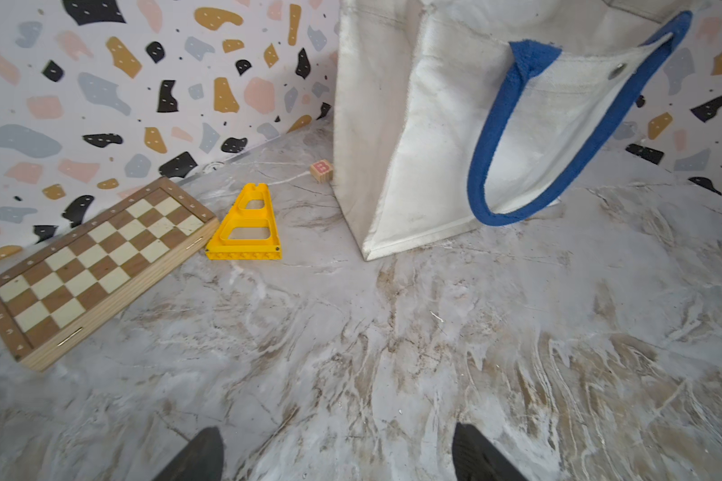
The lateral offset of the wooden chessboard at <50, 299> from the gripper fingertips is 31.1 cm left.
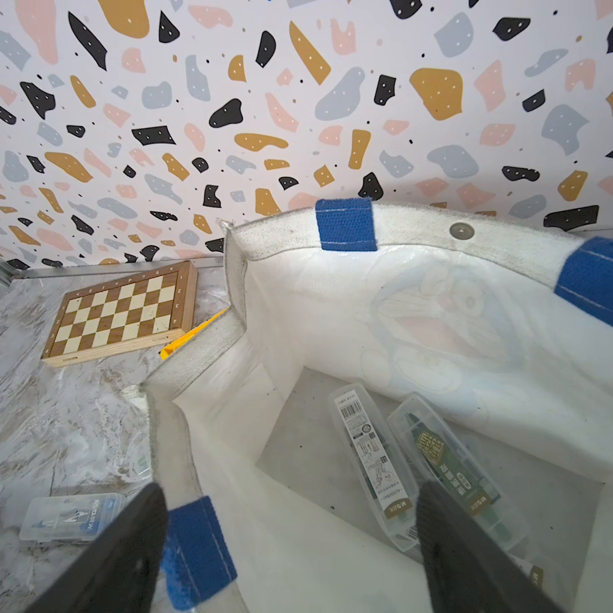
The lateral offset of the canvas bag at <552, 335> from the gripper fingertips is 14.9 cm right.
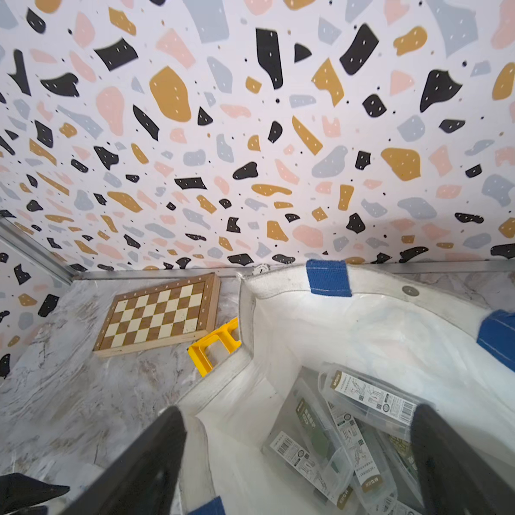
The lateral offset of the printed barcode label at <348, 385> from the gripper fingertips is 6.1 cm right.
